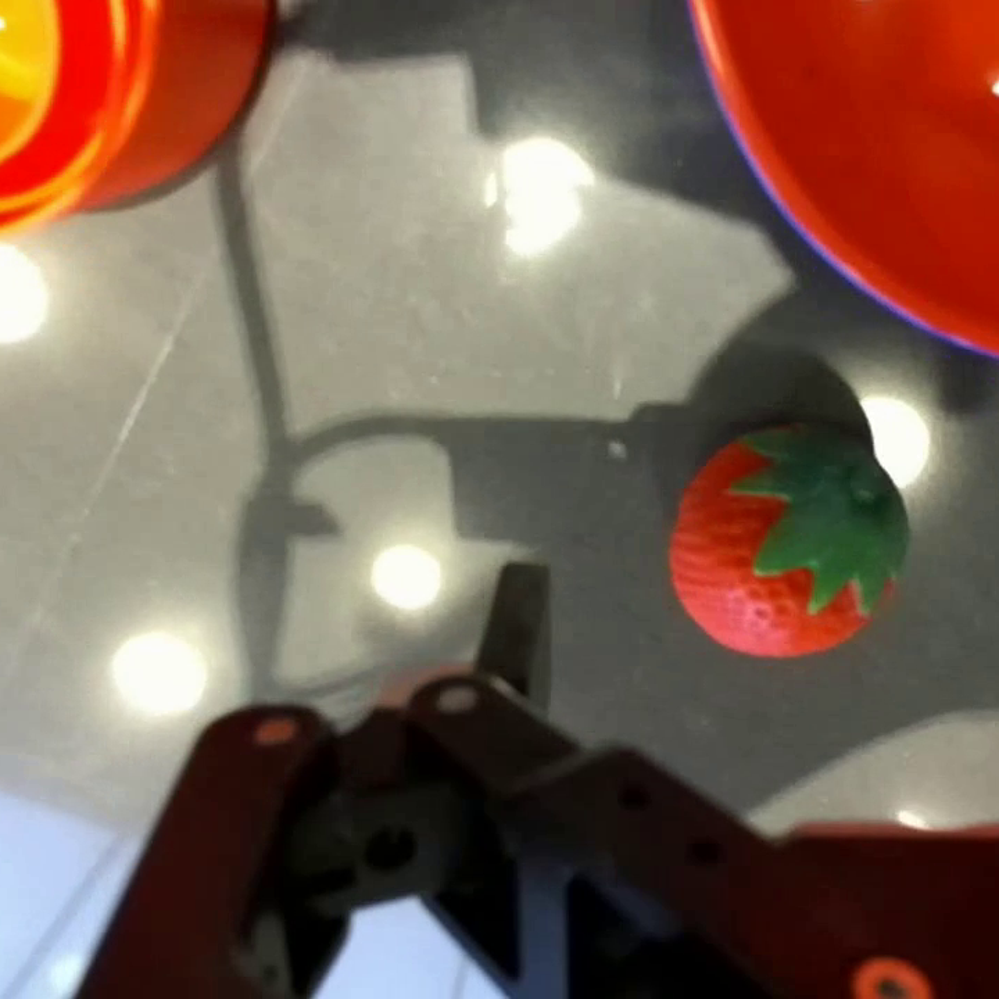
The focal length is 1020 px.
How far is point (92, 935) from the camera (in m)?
0.293
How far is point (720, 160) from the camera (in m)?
0.192
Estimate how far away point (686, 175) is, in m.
0.194
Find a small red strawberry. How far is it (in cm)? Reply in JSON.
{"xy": [790, 536], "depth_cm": 17.6}
